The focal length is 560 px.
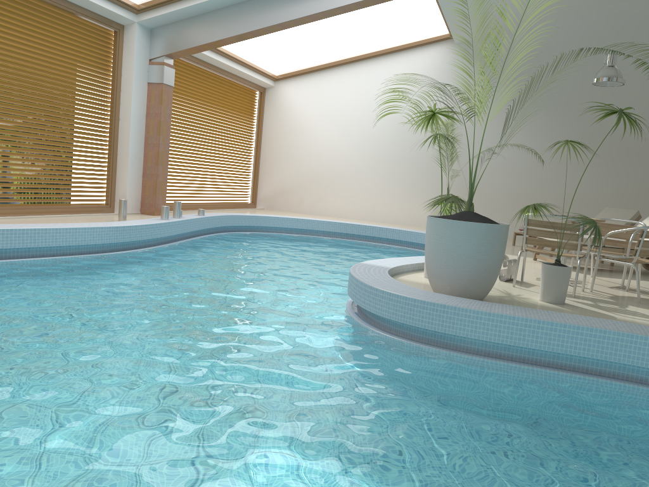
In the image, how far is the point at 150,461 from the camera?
6.94 ft

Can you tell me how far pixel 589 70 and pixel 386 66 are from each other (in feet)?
14.1

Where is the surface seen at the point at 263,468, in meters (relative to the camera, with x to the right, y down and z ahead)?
(-0.23, 0.86, 2.15)

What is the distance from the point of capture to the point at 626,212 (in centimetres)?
957

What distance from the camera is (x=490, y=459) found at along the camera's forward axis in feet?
7.85

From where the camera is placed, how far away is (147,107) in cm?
939

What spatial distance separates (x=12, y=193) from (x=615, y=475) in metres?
19.0

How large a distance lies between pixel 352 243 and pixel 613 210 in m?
4.63

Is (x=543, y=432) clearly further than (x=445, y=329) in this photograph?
No

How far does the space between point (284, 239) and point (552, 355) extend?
678 cm

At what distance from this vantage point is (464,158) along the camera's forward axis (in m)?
12.6

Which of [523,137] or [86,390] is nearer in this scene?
[86,390]

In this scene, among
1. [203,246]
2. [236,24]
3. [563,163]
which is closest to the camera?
[203,246]

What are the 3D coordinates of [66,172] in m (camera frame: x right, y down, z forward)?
(-3.90, -1.08, 8.52)

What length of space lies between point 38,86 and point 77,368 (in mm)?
6282

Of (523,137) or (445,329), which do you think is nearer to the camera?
(445,329)

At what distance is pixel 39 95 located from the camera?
7883 mm

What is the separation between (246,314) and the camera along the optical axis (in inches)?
176

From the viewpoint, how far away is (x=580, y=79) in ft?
38.4

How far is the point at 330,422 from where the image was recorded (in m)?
2.61

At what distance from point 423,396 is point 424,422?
35 centimetres

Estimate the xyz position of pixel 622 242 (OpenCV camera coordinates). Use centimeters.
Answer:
(341, -1, 644)

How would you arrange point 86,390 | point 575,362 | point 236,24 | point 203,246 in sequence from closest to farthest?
point 86,390 < point 575,362 < point 203,246 < point 236,24
